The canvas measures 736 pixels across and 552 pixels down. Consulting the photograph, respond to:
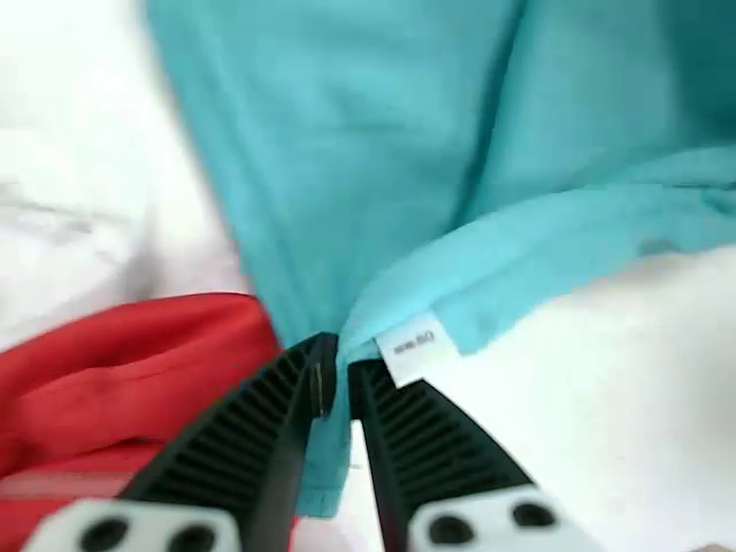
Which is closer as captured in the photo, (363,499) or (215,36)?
(215,36)

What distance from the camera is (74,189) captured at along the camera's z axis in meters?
0.196

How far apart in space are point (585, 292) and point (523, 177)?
0.051m

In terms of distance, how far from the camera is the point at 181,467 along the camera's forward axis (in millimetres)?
85

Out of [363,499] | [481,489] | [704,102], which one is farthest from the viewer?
[363,499]

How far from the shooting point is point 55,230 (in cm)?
20.2

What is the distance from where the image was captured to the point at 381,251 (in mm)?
187

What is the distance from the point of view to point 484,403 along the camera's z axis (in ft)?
0.689

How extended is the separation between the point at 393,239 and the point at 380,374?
8.2 cm

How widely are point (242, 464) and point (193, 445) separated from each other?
10 mm

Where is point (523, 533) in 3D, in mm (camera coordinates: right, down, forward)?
(21, 36, 72)

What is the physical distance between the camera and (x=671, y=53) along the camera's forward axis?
16.8 centimetres

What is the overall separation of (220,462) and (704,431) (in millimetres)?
199

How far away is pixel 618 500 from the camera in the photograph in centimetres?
21.9

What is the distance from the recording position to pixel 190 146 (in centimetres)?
18.6

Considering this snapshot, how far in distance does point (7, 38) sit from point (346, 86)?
12.1cm

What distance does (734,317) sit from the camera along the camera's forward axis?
190 millimetres

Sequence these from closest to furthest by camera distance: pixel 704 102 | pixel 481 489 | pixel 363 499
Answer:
pixel 481 489
pixel 704 102
pixel 363 499

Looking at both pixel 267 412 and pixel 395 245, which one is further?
pixel 395 245

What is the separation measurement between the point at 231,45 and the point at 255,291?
84mm

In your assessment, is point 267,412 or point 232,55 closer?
point 267,412

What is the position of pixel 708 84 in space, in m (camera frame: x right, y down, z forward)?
(0.110, -0.061, 0.168)

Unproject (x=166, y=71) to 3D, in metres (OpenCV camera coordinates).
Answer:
(-0.069, -0.069, 0.178)
